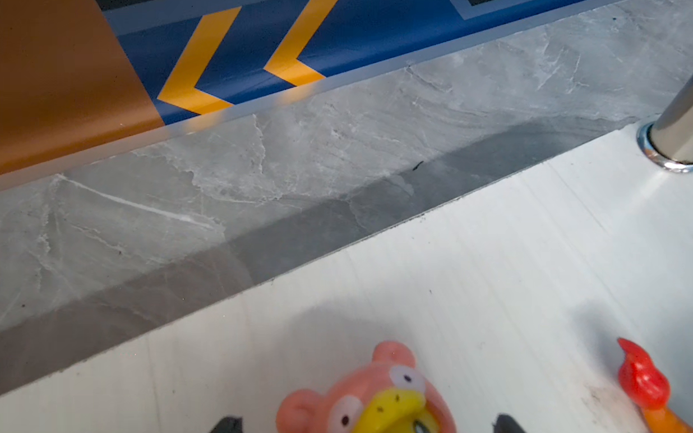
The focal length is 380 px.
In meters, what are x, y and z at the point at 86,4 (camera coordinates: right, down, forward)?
(-0.155, -0.118, 0.236)

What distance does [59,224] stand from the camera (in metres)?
0.25

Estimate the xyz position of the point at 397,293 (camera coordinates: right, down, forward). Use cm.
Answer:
(2.0, 2.8, 14.6)

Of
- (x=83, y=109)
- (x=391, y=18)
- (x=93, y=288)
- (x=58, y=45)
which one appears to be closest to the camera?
(x=93, y=288)

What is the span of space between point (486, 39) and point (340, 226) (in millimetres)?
223

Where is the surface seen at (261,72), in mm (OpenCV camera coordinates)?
(-68, -110, 313)

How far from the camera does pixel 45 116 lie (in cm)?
27.7

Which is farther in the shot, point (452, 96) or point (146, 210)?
point (452, 96)

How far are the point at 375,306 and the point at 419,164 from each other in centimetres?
14.1

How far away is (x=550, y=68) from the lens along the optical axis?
308 millimetres

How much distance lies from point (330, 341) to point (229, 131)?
19.2 centimetres

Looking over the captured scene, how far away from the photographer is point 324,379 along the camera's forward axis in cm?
13.1

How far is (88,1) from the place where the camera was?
23.6 cm

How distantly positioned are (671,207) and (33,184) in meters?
0.37

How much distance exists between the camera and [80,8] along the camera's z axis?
0.24m

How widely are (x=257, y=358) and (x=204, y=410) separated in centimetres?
2.2

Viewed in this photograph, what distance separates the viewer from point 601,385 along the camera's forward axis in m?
0.13

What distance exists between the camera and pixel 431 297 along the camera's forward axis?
0.474 feet

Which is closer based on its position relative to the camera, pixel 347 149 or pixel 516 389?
pixel 516 389

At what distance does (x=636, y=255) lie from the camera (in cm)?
15.0

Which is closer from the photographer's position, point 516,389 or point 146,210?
point 516,389

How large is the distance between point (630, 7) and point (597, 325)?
35.9 cm

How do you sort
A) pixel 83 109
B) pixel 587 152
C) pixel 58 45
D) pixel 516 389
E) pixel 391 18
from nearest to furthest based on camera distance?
pixel 516 389 → pixel 587 152 → pixel 58 45 → pixel 83 109 → pixel 391 18
